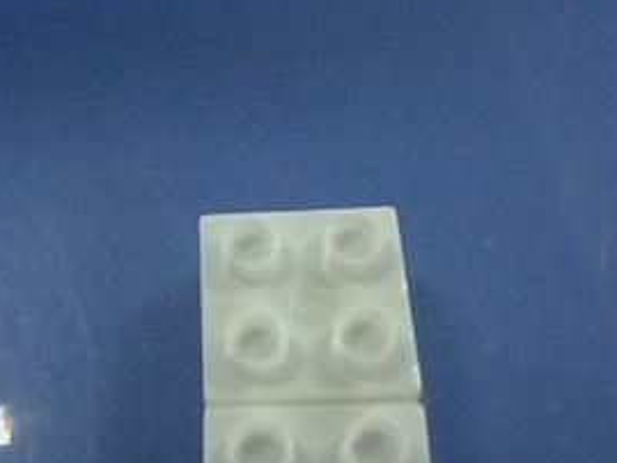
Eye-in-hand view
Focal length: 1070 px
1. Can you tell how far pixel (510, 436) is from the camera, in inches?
About 7.0 inches
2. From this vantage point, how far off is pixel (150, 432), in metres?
About 0.175 metres
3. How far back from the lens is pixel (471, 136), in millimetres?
About 207 millimetres
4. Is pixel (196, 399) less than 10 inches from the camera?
Yes
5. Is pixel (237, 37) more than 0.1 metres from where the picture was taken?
Yes
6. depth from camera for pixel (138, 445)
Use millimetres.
About 174 millimetres
